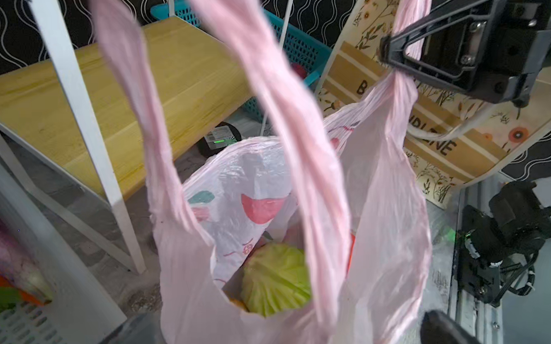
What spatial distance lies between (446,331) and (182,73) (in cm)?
38.9

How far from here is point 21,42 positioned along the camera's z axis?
43.9cm

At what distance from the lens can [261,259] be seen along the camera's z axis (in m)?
0.340

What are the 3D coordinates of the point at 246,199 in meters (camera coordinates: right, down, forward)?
(-0.024, 0.021, 0.242)

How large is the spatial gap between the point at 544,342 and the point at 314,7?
0.816 m

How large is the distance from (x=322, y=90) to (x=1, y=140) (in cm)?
50.7

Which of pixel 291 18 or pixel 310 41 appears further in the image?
pixel 291 18

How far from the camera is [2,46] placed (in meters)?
0.423

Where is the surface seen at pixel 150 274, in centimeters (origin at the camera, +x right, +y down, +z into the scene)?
(-16.3, 12.6, 37.6)

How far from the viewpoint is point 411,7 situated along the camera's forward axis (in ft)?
0.599

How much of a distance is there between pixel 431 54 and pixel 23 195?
1.331 ft

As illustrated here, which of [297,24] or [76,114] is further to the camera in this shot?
[297,24]

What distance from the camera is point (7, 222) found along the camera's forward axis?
31.9cm

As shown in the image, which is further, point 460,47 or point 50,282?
point 50,282

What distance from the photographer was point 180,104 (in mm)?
345

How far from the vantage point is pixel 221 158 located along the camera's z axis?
0.690 feet

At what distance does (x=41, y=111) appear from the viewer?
0.292 m

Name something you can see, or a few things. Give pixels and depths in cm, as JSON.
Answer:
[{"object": "green cabbage", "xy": [276, 279], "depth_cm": 32.6}]
